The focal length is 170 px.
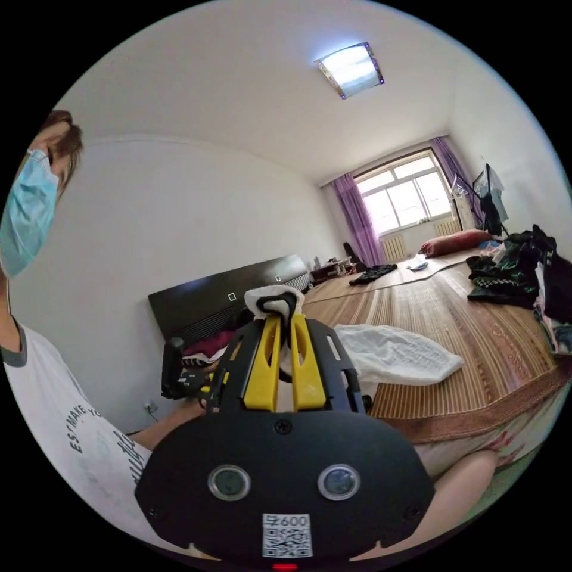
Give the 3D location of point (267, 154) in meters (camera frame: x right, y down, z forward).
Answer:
(-0.526, -3.825, 3.729)

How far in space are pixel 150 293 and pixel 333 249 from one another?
575.2 centimetres

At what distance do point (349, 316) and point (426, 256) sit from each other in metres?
1.647

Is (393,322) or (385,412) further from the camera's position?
(393,322)

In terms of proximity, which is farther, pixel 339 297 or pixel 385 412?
pixel 339 297

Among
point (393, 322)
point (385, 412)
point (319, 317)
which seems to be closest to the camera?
point (385, 412)

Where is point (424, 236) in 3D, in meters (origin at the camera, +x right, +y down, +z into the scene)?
(5.269, -2.182, 4.961)

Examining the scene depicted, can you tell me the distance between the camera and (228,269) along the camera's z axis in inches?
108.79

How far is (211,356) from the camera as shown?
58.49 inches

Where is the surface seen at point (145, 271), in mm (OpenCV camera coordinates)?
(-1886, -297, 1798)

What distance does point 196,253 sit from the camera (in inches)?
93.52

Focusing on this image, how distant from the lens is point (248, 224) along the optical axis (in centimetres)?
322.4

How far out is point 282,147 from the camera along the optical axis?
358.2 centimetres

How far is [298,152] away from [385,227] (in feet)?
14.473

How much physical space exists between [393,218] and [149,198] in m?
7.576

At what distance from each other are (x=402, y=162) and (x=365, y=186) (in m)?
1.934

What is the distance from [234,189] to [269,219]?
1062 mm

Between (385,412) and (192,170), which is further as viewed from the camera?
(192,170)

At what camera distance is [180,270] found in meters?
2.167

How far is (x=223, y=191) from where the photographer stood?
287.1 centimetres

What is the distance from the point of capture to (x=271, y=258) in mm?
3551

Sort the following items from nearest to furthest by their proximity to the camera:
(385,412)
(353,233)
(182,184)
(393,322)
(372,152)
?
(385,412)
(393,322)
(182,184)
(372,152)
(353,233)

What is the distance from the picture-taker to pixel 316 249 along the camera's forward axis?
504.6 centimetres
